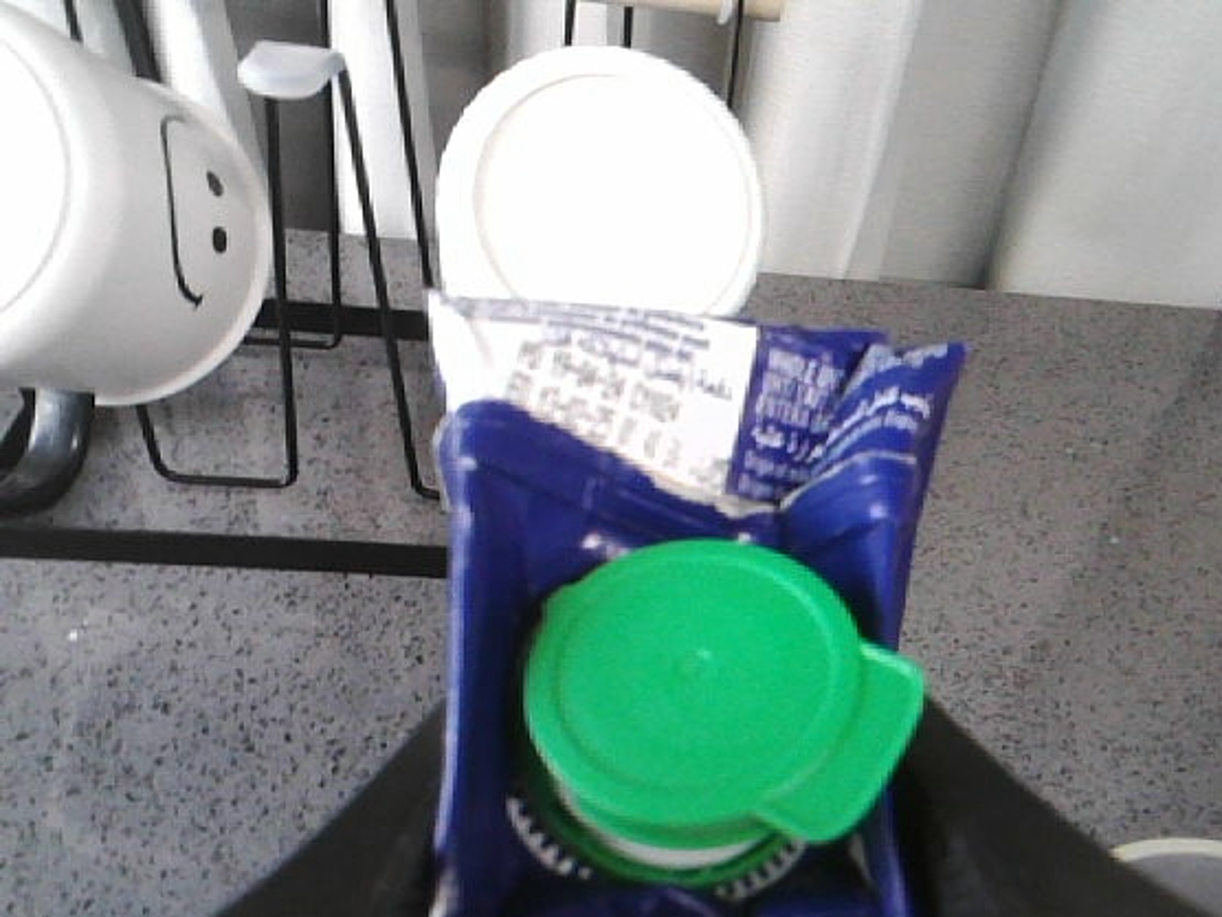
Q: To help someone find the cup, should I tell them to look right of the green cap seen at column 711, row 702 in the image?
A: no
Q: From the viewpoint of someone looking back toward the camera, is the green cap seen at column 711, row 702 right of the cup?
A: no
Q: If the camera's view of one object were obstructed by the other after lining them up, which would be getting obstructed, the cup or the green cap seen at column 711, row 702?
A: the cup
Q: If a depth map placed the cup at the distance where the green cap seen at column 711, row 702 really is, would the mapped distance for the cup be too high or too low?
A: too low
